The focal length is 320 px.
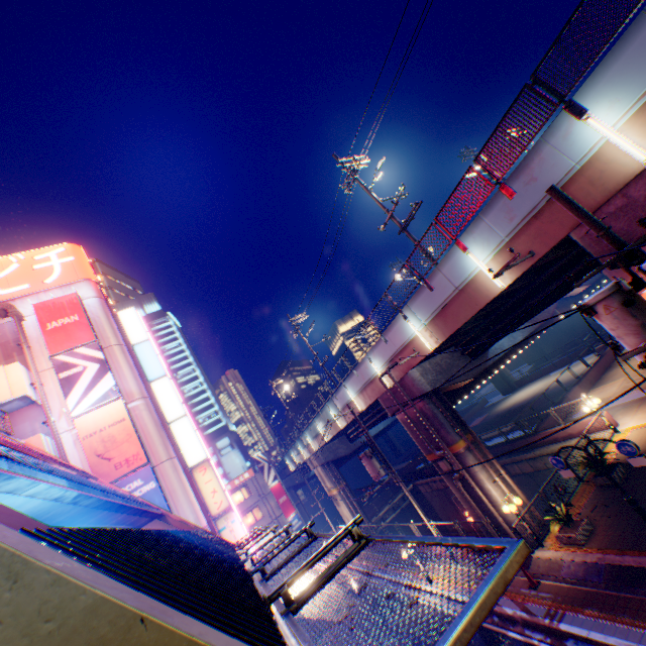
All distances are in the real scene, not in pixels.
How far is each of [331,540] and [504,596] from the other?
47.2 feet

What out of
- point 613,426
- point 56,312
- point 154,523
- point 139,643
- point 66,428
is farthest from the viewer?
point 56,312

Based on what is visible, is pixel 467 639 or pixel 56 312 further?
pixel 56 312

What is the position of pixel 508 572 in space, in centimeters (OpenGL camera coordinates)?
(97, -131, -169)

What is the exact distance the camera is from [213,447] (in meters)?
69.2

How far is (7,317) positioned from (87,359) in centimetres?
571

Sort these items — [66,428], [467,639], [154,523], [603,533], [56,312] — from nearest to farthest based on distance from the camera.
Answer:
[467,639] < [603,533] < [154,523] < [66,428] < [56,312]

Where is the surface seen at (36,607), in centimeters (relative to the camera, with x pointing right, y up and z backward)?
(-95, -94, -107)

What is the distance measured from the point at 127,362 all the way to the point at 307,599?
23.4 metres

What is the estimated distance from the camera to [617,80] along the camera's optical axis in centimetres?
771

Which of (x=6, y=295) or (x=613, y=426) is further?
(x=6, y=295)

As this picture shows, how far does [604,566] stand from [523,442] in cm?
1433

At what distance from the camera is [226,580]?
325cm

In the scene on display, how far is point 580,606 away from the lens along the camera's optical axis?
10.4 meters

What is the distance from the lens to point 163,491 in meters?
19.0

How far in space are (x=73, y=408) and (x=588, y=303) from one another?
24556 millimetres

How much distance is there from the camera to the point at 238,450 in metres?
70.1

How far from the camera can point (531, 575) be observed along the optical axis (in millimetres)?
12883

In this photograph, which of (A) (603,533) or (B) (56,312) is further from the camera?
(B) (56,312)

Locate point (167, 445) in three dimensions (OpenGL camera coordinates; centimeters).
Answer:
(-991, -780, -2053)

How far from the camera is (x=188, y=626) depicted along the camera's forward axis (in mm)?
1187

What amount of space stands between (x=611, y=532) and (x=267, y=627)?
15.9 metres

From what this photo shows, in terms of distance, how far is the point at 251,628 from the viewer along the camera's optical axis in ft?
6.27
